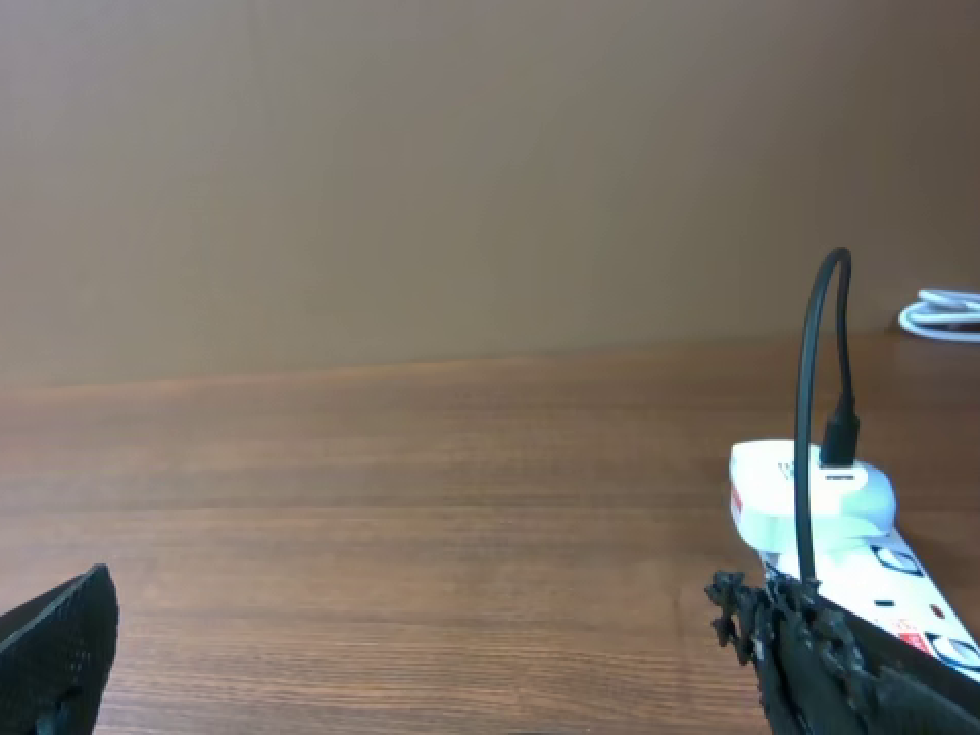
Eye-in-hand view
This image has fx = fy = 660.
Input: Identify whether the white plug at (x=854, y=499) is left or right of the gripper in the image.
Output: Right.
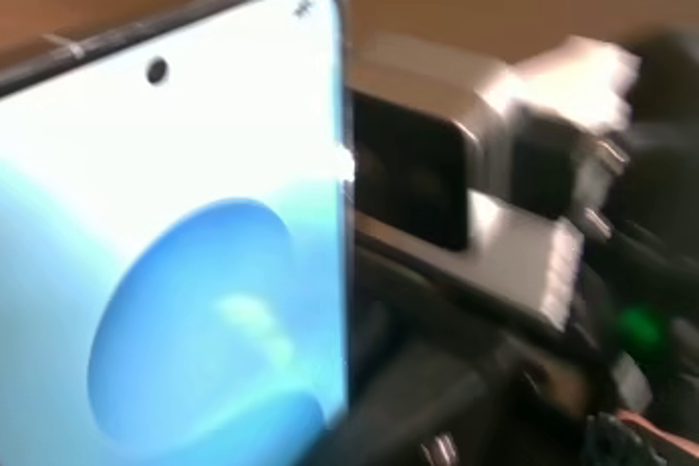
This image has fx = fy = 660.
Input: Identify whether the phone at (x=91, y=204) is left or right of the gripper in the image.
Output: Left.
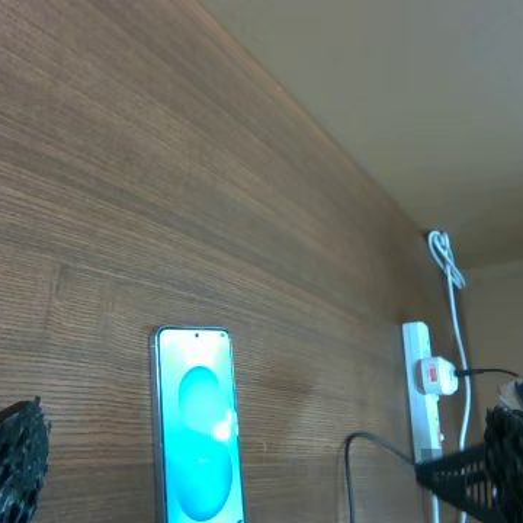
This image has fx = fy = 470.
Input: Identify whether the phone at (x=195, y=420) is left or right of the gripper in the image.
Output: Left.
